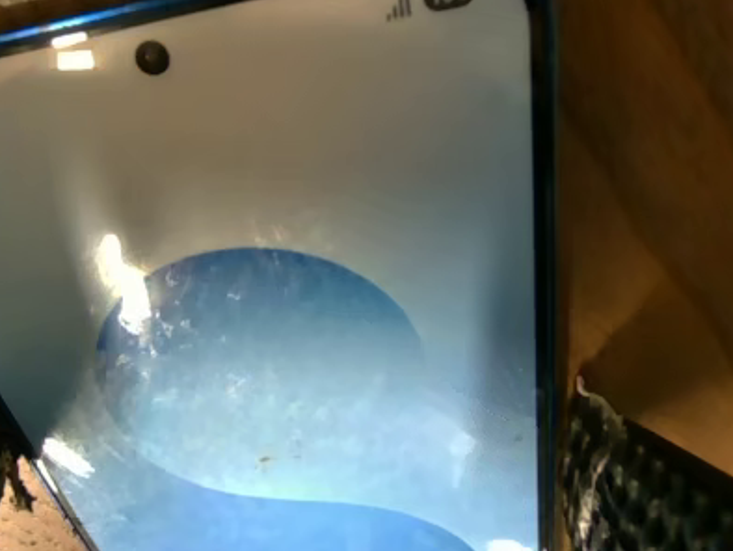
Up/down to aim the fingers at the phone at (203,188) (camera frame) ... up
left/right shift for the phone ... 0.3 inches to the left
